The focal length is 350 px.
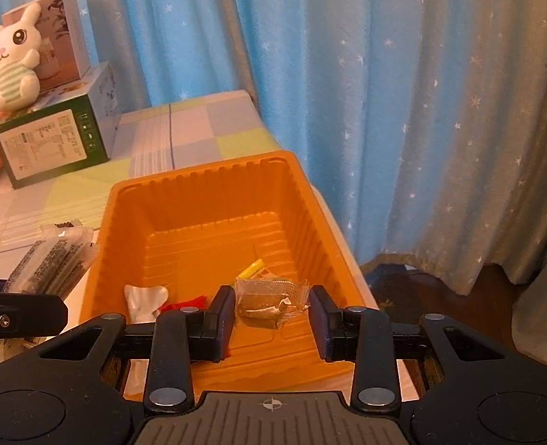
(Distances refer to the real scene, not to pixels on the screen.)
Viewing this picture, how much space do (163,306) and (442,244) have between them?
1.096 meters

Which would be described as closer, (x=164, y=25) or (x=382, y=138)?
(x=164, y=25)

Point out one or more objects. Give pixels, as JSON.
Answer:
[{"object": "small clear-wrapped brown snack", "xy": [267, 302]}]

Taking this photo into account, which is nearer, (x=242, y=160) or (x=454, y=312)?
(x=242, y=160)

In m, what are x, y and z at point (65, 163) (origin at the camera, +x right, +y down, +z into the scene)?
(-0.365, -0.100, 0.545)

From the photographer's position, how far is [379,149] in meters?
0.943

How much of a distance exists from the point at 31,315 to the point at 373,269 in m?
1.286

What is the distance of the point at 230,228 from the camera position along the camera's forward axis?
1.369ft

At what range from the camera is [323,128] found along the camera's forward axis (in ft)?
2.972

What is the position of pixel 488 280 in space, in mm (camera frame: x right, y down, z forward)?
(853, 237, 1228)

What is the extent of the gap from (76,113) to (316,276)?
46.7cm

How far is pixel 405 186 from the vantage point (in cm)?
104.7

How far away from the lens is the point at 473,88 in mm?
788

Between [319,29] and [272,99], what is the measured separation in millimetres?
214

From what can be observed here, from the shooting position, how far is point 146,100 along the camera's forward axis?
2.614 feet

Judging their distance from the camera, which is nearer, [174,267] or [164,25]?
[174,267]

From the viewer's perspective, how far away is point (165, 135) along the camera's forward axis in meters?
0.623

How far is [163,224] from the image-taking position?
0.418 metres
